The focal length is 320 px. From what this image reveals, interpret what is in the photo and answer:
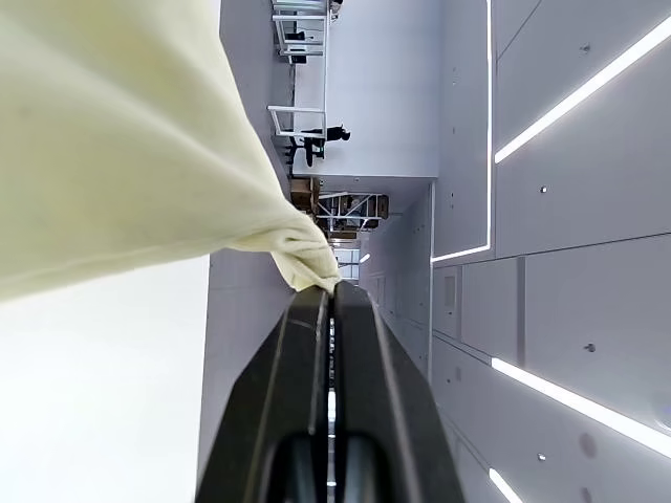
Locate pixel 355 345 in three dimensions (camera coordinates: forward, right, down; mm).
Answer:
(64, 4, 15)

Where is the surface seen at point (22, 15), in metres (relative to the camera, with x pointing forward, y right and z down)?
(0.085, -0.088, -0.071)

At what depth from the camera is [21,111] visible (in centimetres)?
8.3

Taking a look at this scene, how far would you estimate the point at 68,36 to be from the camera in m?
0.089

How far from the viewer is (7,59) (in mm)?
82

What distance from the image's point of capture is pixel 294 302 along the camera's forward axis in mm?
76

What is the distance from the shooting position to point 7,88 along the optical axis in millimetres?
82

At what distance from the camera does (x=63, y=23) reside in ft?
0.291

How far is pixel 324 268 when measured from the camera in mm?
93

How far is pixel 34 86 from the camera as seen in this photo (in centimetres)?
8.4

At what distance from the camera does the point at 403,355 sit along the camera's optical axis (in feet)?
0.210

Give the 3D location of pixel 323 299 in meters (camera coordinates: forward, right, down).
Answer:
(0.079, -0.003, 0.007)
